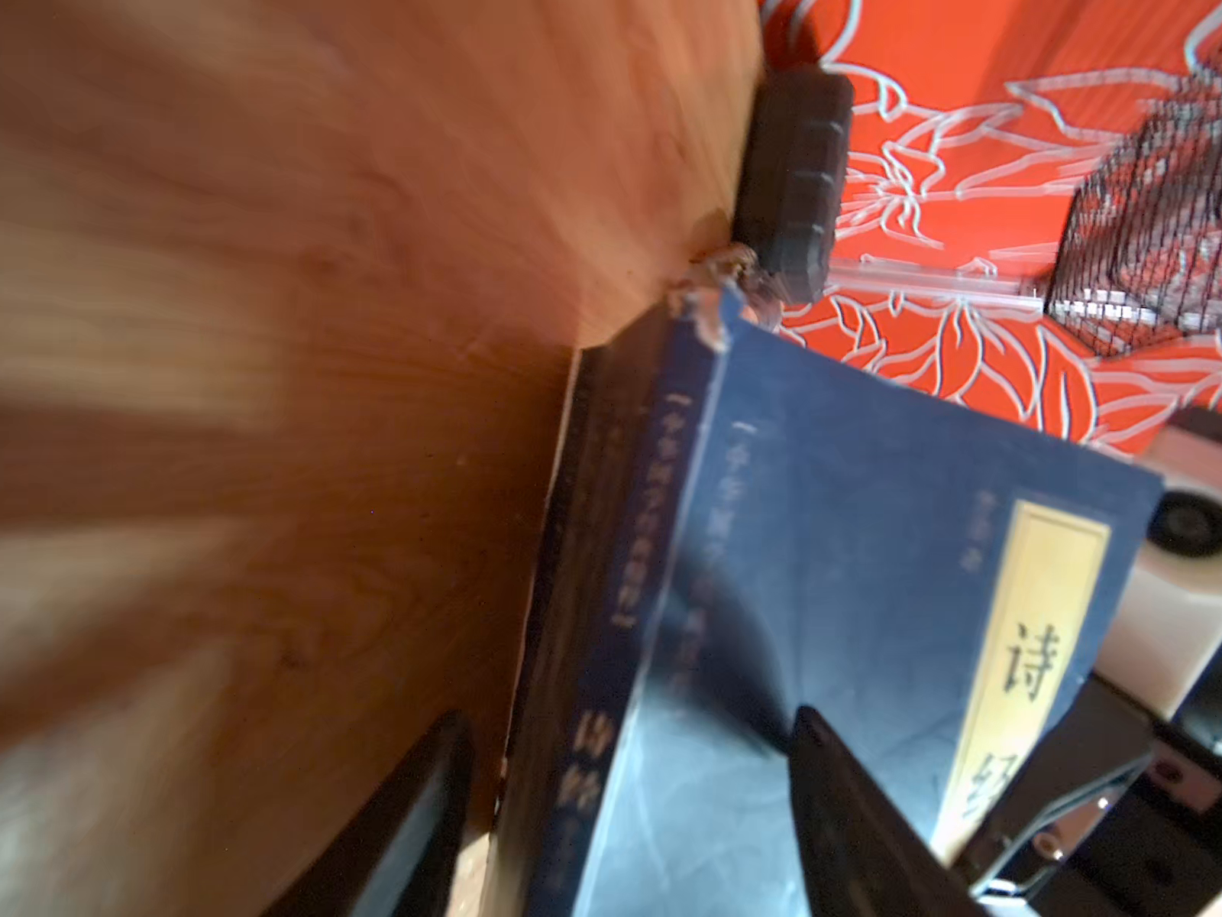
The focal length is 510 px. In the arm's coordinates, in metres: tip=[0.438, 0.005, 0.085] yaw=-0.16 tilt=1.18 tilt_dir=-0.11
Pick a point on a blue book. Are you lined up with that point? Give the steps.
Blue book: at (897, 517)
Going straight down, the gripper lands at: (344, 633)
Error right in the image ≈ 0.033 m
Error up in the image ≈ 0.036 m
Image right, in the arm's axes = (cos(yaw), sin(yaw)) = (cos(-0.16), sin(-0.16)) = (0.987, -0.159)
Image up, in the arm's axes = (-sin(yaw), cos(yaw)) = (0.159, 0.987)
Move = error right × image right + error up × image up = 0.033 × (0.987, -0.159) + 0.036 × (0.159, 0.987) = (0.038, 0.030) m
Goal = tip + move = (0.438, 0.005) + (0.038, 0.030) = (0.476, 0.035) m
Distance to move = √(0.038² + 0.030²) = 0.048 m
Lined up (within 0.02 m)? 0.048 ≥ 0.02, so no
